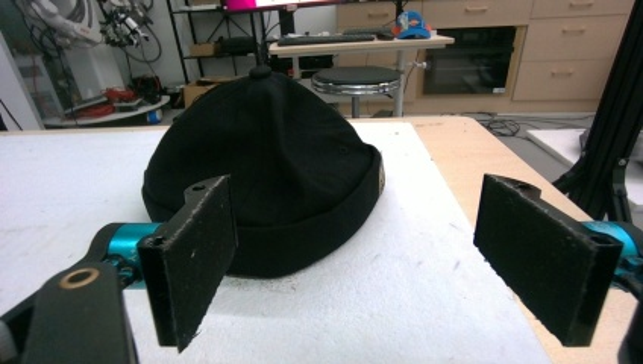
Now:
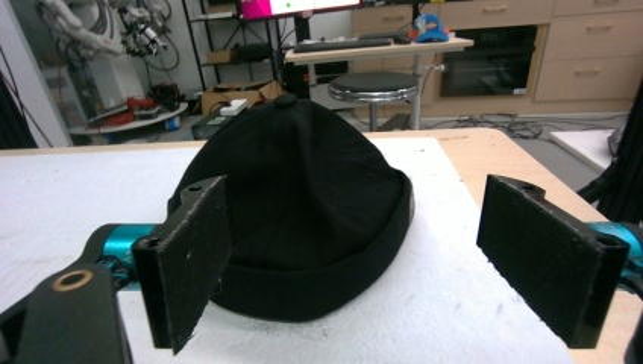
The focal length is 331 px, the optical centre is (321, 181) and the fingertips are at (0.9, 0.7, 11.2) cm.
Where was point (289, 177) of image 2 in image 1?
[262, 143]
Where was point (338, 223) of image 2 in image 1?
[308, 185]
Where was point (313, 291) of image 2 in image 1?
[282, 247]
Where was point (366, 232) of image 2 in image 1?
[334, 195]
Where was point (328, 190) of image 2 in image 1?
[301, 158]
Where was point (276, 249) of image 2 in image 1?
[248, 208]
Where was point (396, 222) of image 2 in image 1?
[365, 188]
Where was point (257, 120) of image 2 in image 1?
[232, 90]
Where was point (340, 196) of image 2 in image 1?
[312, 164]
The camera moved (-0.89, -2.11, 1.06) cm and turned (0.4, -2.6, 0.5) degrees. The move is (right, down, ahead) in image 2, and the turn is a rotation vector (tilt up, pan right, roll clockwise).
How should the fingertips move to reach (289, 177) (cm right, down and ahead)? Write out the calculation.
Match in image 1: (262, 143)
Lens distortion: small
With the camera's turn undone = (262, 143) rotated by (-0.4, 2.6, -0.5) degrees = (277, 146)
Parallax in y = 146 - 177 = -31 px
Pixels from centre = 146 - 181 = -35 px
Depth = (focal length × move down - pixels from centre × move ahead) / parallax = (331 × (-2.11) - (-35) × 1.06) / (-31) = (-698.41 - (-37.1)) / (-31) = -661.31 / (-31) = 21.3 cm
Right of the camera = (x - centre x) × depth / focal length = (289 - 321) × 21.3 / 331 = -2.1 cm
Down from the camera = (y - centre y) × depth / focal length = (177 - 181) × 21.3 / 331 = -0.3 cm
From the fingertips = (right, down, depth) - fingertips = (-2.1, -0.3, 21.3) - (0.9, 0.7, 11.2) = (-3.0, -1.0, 10.1) cm
Would closing now pinch that exact spot? no
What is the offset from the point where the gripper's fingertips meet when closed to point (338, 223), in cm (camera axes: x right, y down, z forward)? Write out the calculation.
Match in image 1: (308, 185)
Lens distortion: small
With the camera's turn undone = (308, 185) rotated by (-0.4, 2.6, -0.5) degrees = (323, 187)
Parallax in y = 187 - 223 = -36 px
Pixels from centre = 187 - 181 = 6 px
Depth = (focal length × move down - pixels from centre × move ahead) / parallax = (331 × (-2.11) - 6 × 1.06) / (-36) = (-698.41 - 6.36) / (-36) = -704.77 / (-36) = 19.6 cm
Right of the camera = (x - centre x) × depth / focal length = (338 - 321) × 19.6 / 331 = 1.0 cm
Down from the camera = (y - centre y) × depth / focal length = (223 - 181) × 19.6 / 331 = 2.5 cm
From the fingertips = (right, down, depth) - fingertips = (1.0, 2.5, 19.6) - (0.9, 0.7, 11.2) = (0.1, 1.8, 8.4) cm
Would closing now pinch that exact spot? no
